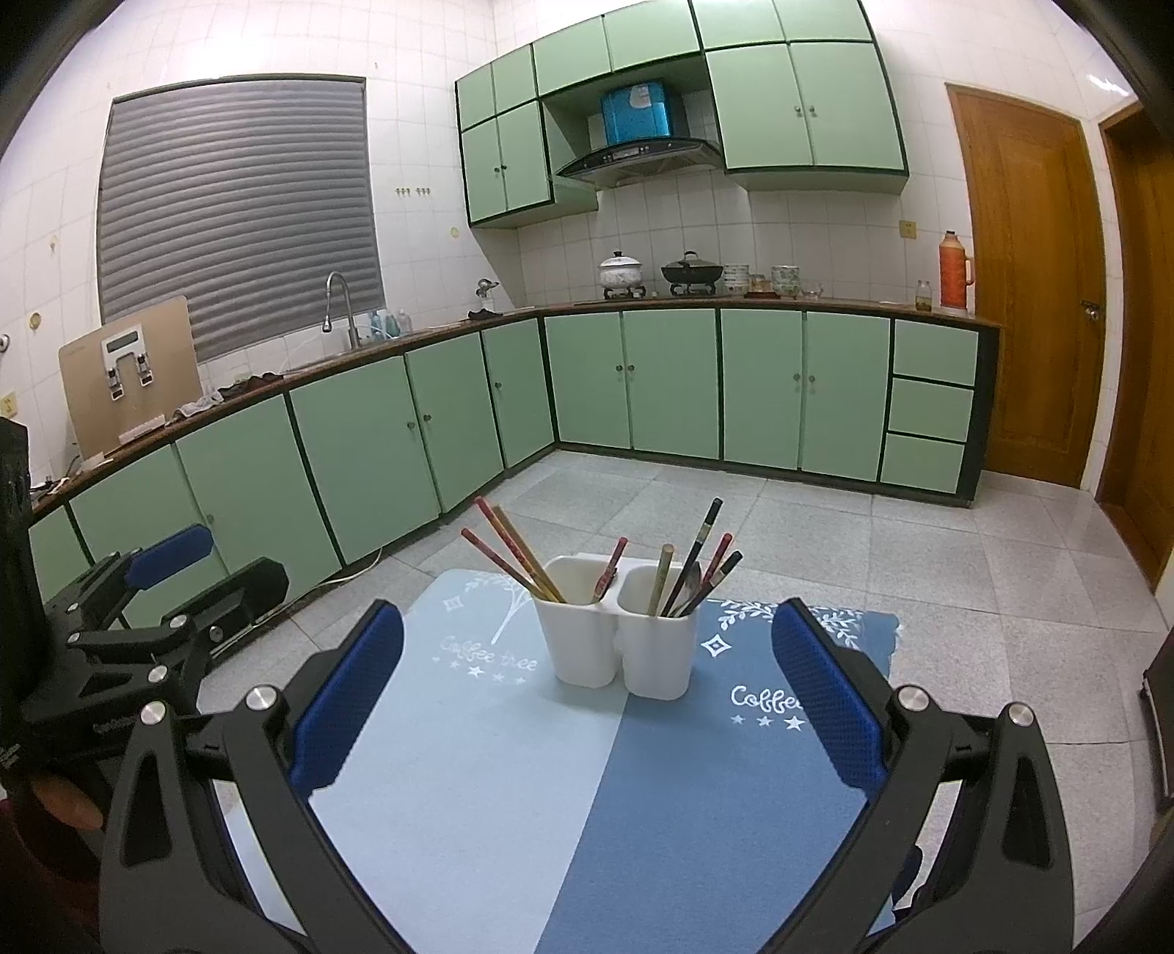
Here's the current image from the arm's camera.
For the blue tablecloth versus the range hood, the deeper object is the range hood.
